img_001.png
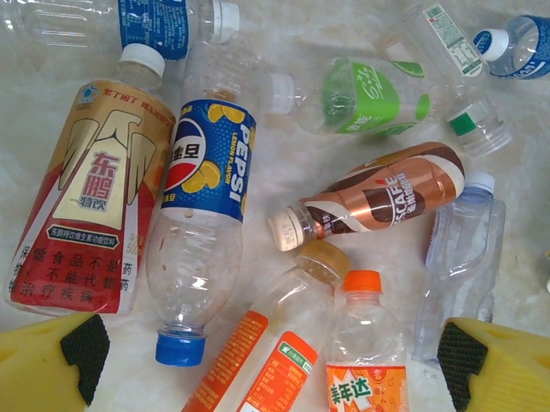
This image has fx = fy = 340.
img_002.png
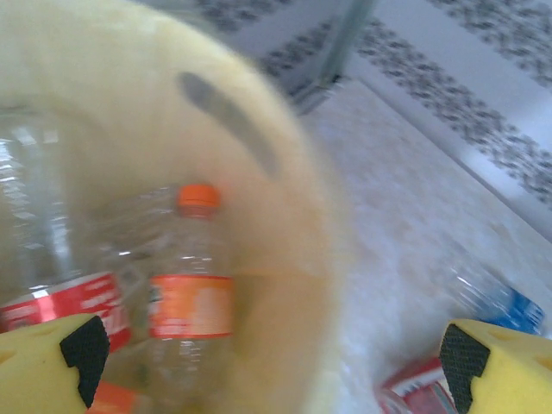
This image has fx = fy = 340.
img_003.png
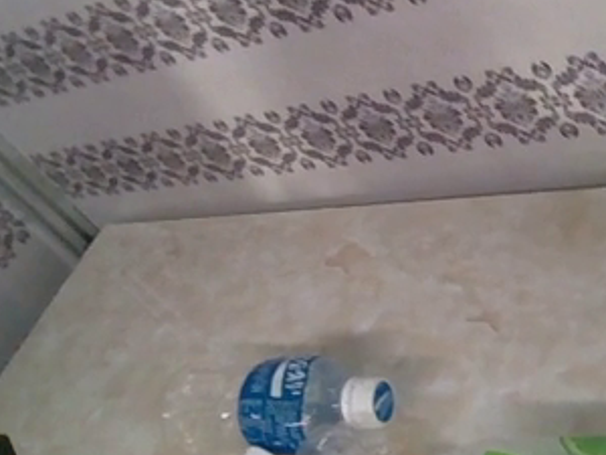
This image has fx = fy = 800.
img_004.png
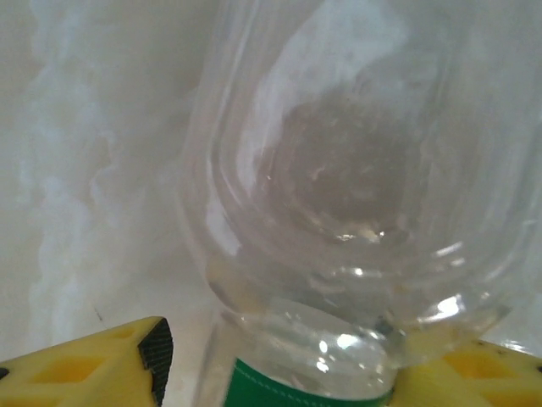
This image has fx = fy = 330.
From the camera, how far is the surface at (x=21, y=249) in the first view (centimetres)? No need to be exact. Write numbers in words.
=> eighteen centimetres
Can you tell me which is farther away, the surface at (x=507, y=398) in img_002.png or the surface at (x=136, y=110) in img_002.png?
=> the surface at (x=136, y=110) in img_002.png
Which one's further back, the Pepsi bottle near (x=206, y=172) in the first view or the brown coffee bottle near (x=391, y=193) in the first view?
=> the brown coffee bottle
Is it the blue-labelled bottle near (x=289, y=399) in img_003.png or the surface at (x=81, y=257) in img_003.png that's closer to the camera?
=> the blue-labelled bottle near (x=289, y=399) in img_003.png
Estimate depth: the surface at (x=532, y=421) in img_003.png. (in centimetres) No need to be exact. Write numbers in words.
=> forty-six centimetres
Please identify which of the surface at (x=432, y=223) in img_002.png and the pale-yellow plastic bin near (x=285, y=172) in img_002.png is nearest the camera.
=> the pale-yellow plastic bin near (x=285, y=172) in img_002.png
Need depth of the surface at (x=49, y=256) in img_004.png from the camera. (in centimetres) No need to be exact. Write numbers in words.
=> twelve centimetres
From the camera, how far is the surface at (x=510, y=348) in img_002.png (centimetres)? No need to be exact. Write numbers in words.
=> seven centimetres
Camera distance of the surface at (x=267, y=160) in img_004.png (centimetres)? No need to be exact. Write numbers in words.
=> ten centimetres
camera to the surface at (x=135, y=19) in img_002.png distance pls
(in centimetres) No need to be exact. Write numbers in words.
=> eighteen centimetres
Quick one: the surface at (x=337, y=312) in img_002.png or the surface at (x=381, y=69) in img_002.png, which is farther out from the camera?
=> the surface at (x=381, y=69) in img_002.png
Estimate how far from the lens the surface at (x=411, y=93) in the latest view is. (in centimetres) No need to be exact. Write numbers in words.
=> ten centimetres
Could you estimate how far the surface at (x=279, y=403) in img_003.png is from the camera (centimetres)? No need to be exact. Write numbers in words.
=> fifty centimetres
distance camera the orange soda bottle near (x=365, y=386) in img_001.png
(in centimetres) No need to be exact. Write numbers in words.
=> twenty-three centimetres
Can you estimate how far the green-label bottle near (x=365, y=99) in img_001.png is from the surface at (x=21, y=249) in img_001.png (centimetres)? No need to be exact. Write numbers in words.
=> twenty-five centimetres
